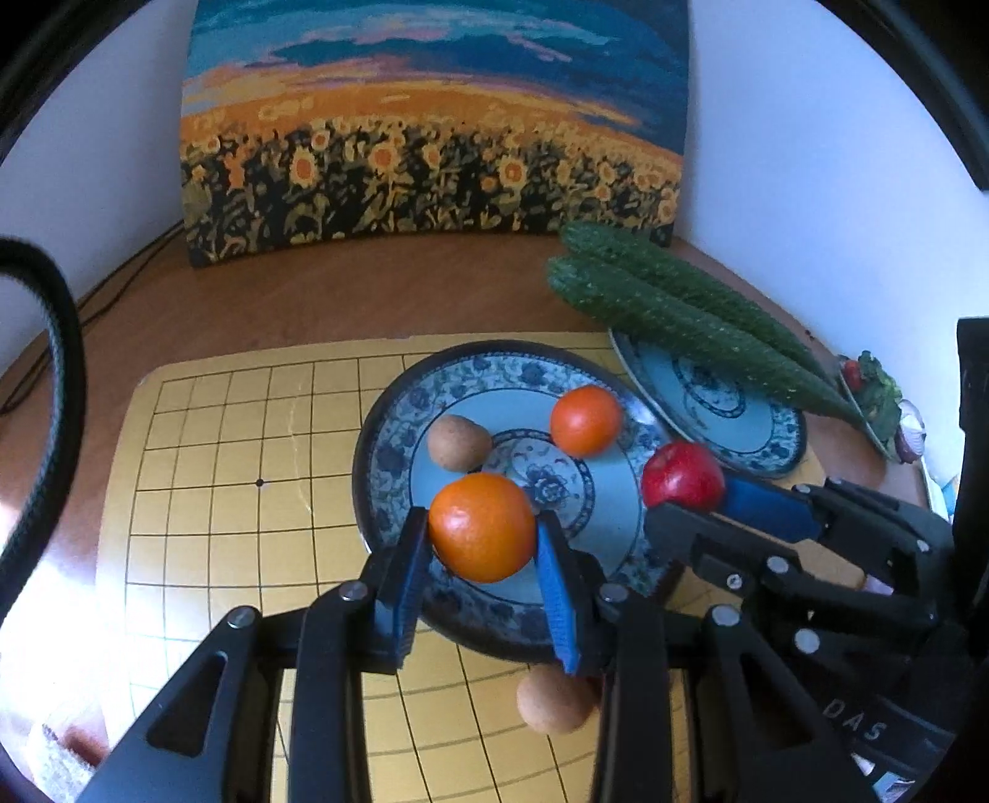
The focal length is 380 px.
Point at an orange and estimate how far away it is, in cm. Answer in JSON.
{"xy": [482, 522], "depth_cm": 10.3}
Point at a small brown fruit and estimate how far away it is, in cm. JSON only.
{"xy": [458, 444], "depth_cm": 14.2}
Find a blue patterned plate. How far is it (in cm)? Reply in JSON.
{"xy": [506, 386], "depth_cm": 18.7}
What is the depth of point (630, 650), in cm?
5.9
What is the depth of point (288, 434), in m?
0.156
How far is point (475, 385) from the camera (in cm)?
18.3
